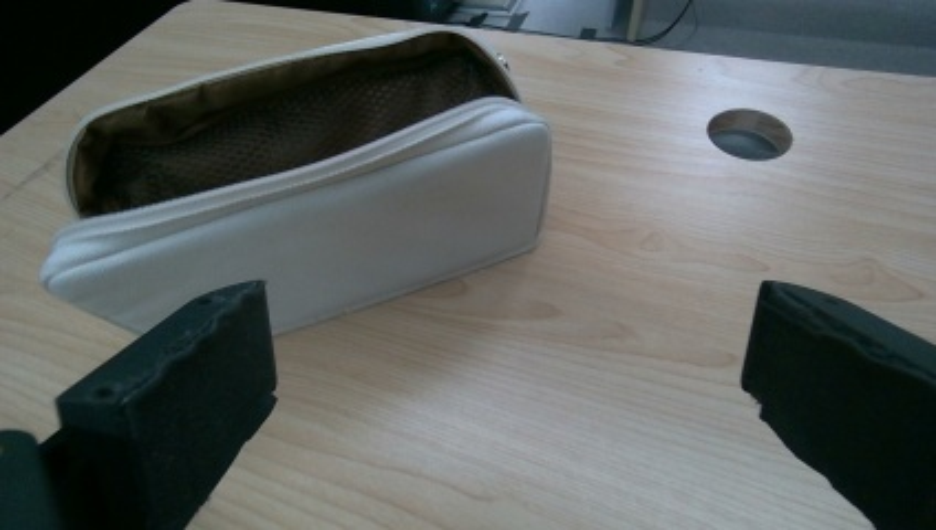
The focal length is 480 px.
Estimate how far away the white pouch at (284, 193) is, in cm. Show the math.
Actual size: about 18.7 cm
Opposite edges: (50, 252), (546, 128)
Size in pixels = sqrt((546 - 50)^2 + (252 - 128)^2) = 511 px
Distance = focal length * actual size / size in pixels = 480 * 18.7 / 511 = 17.6 cm
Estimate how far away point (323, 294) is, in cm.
23.4
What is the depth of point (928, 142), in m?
0.285
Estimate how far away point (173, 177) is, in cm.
22.1
